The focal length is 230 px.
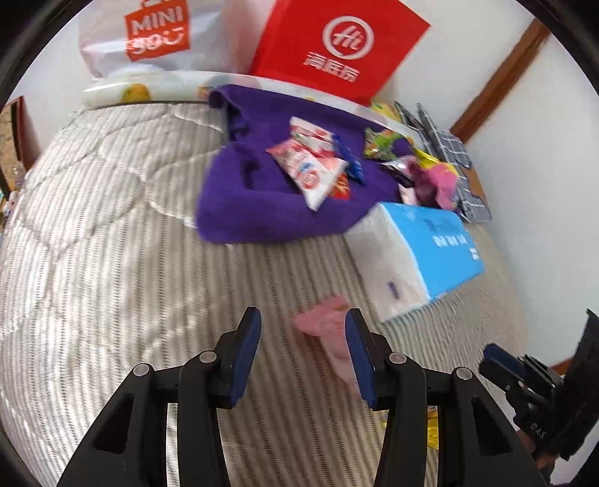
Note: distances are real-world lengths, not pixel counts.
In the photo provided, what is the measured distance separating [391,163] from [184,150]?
27.3 centimetres

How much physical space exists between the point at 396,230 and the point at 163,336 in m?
0.175

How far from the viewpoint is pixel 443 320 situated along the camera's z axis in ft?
0.715

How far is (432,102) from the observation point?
502mm

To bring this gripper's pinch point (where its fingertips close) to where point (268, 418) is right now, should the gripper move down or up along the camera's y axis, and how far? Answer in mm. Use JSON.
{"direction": "down", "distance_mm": 65}

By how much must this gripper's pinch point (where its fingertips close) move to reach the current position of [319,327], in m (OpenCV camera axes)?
(0.010, 0.011, 0.011)

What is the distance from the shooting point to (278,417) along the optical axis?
0.116 meters

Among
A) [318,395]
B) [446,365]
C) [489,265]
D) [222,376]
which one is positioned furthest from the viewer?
[489,265]

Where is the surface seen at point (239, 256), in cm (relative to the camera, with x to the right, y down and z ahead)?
(-4.7, 0.1, 16.4)

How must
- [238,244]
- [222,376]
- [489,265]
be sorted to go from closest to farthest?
[222,376]
[238,244]
[489,265]

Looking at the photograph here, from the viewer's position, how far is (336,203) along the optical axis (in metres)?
0.178

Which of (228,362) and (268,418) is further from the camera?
(268,418)

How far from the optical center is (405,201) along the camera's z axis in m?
0.277

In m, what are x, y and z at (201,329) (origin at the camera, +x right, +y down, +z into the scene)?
(-0.063, 0.046, 0.128)

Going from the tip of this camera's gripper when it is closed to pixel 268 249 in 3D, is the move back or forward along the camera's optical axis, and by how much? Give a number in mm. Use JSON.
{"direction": "forward", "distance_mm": 46}

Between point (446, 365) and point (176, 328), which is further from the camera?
point (446, 365)

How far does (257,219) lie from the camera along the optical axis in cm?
15.8

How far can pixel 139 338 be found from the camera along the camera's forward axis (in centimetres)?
10.7

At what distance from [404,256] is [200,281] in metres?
0.145

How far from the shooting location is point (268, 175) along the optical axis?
211mm

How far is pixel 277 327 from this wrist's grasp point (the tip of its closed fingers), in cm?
2.9

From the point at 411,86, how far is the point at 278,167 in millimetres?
536

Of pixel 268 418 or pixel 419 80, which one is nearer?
pixel 268 418

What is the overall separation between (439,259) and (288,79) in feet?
1.151

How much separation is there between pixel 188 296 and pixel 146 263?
3.9cm

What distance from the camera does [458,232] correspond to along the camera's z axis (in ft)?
0.684

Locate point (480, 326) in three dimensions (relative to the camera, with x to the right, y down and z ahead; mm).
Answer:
(256, 103, 250)
